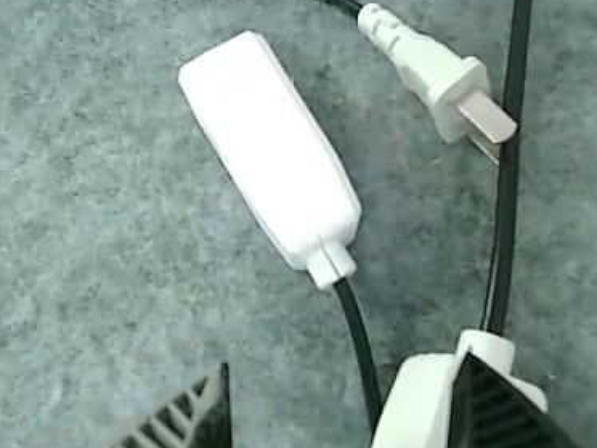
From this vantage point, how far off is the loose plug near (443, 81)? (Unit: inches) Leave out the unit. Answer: 6.5
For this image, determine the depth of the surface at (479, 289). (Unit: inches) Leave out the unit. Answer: 6.7
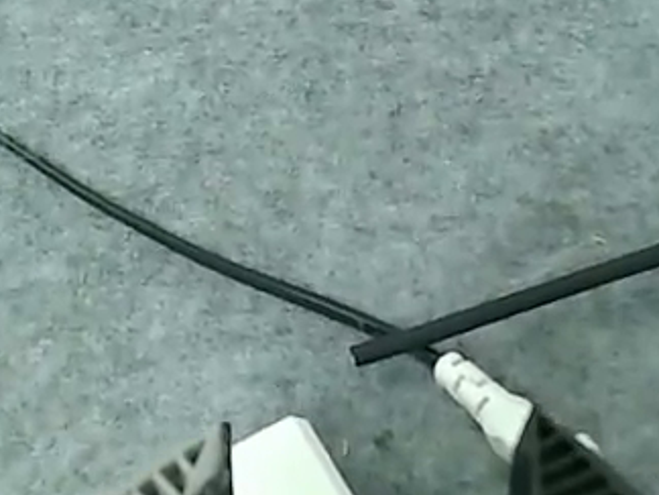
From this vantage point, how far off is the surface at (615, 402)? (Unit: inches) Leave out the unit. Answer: 7.7
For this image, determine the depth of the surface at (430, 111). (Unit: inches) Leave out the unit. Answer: 9.4
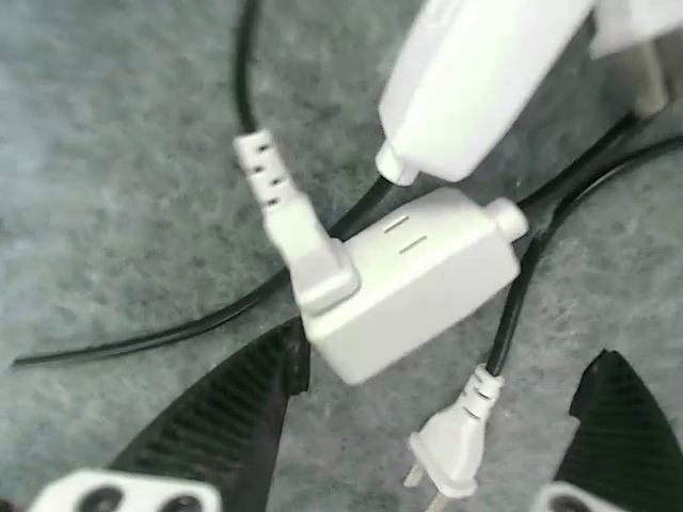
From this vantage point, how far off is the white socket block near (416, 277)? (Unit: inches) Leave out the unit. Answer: 4.3
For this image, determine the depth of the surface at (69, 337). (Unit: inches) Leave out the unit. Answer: 5.8
